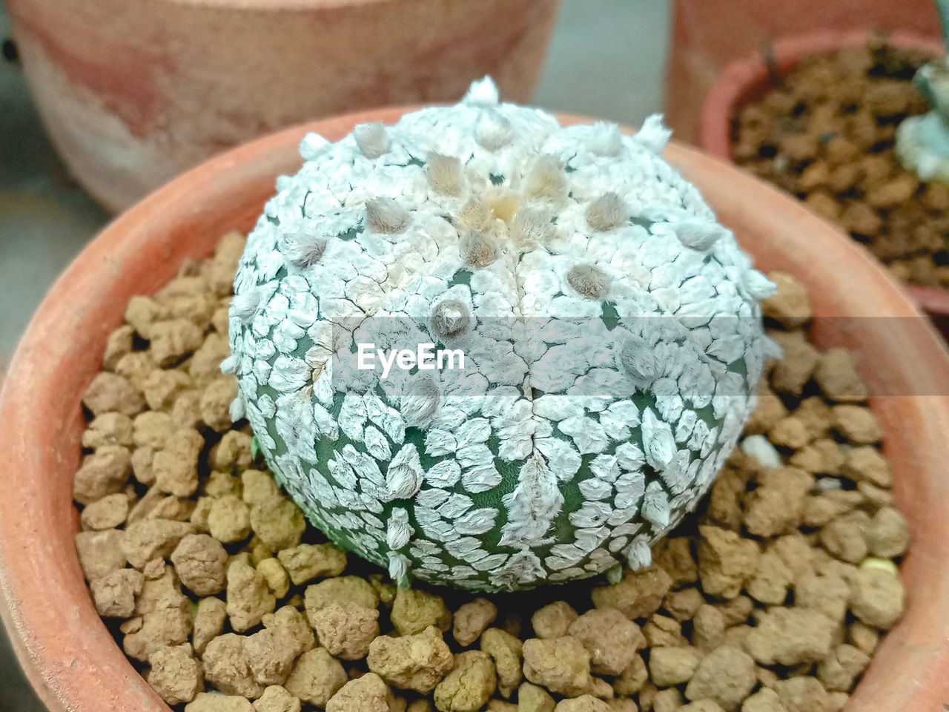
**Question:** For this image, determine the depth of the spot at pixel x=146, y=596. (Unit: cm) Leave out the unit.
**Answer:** 16.0

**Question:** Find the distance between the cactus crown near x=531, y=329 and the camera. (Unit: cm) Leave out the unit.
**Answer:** 14.1

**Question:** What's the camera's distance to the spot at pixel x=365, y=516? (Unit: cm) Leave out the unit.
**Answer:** 14.6

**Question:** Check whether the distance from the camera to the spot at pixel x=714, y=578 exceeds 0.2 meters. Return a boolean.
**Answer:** False

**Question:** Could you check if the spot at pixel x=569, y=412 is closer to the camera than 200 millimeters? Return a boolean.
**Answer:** True

